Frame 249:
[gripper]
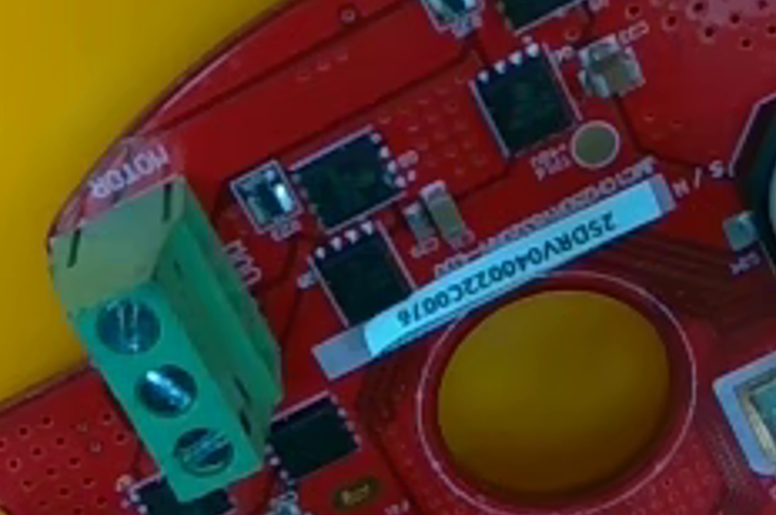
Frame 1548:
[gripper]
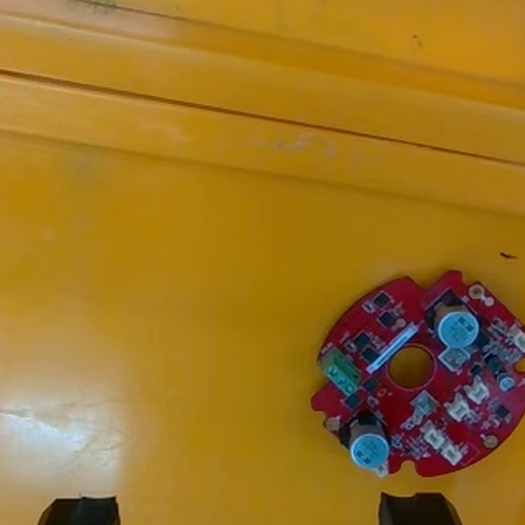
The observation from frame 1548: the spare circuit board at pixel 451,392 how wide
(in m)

approximately 0.089 m

